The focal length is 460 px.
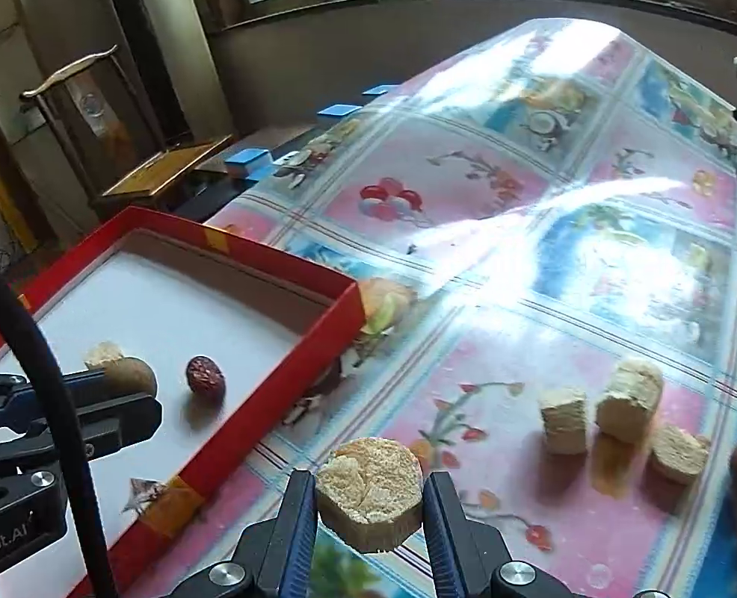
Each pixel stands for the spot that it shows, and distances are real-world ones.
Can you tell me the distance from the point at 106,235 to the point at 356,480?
0.35 metres

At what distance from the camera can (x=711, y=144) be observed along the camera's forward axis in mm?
355

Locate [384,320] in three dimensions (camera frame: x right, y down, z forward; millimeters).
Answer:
(9, 12, 254)

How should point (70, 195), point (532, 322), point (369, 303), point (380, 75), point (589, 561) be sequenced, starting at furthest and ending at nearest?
point (70, 195) → point (380, 75) → point (369, 303) → point (532, 322) → point (589, 561)

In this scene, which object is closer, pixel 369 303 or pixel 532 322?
pixel 532 322

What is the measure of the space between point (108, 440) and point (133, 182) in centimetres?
157.5

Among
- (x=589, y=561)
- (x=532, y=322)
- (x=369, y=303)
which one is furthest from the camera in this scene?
(x=369, y=303)

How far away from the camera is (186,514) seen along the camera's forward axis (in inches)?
6.83

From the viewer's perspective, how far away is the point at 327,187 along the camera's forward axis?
351 millimetres

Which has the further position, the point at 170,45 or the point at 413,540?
the point at 170,45

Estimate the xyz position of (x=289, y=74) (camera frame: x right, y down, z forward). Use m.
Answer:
(-0.305, -0.911, 1.674)

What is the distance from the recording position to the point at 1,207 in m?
1.45

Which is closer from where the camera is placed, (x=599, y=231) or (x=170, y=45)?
(x=599, y=231)

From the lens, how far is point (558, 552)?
0.14 meters

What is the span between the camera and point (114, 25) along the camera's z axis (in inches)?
55.39

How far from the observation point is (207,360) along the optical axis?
22.3cm

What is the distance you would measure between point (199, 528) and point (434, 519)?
130mm

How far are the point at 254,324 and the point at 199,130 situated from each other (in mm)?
1780

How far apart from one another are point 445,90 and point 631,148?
0.18 metres

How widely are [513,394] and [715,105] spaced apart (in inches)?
18.65

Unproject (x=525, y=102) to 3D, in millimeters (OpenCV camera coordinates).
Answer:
(139, -182, 374)

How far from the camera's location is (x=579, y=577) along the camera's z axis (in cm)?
13.2

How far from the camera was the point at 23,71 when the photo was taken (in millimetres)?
1281
